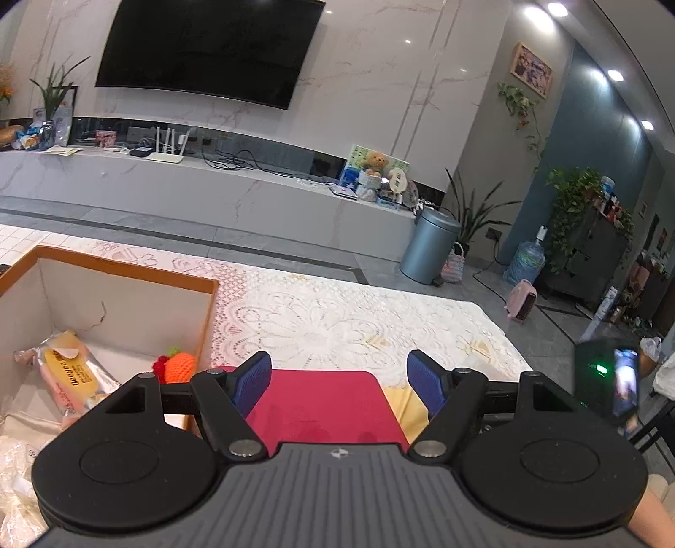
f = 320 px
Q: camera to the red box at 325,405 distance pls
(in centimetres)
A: 18.5 cm
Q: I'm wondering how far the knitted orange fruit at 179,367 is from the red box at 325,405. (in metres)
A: 0.151 m
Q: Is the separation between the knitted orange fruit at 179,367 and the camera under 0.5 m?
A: Yes
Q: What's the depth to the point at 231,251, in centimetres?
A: 138.3 cm
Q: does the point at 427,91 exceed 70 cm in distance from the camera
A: Yes
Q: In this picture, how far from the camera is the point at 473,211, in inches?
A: 80.0 in
